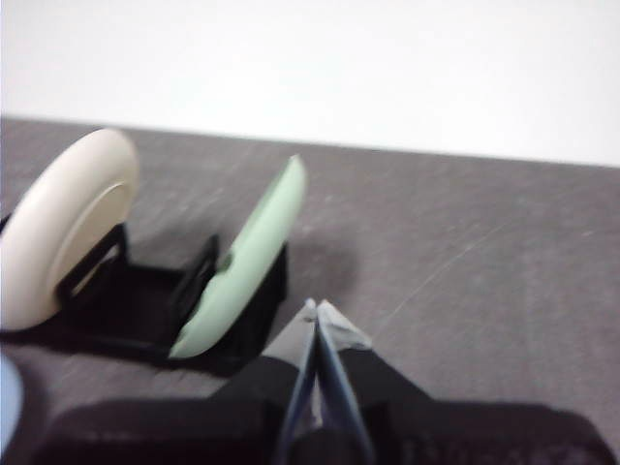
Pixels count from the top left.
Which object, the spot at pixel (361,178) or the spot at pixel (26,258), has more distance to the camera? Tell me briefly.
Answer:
The spot at pixel (361,178) is the farther one.
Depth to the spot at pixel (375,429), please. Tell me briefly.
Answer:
Maybe 2.6 in.
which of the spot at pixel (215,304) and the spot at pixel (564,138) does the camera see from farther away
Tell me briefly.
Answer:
I'd go with the spot at pixel (564,138).
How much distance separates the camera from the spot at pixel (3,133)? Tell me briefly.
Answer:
Its depth is about 31.7 in.
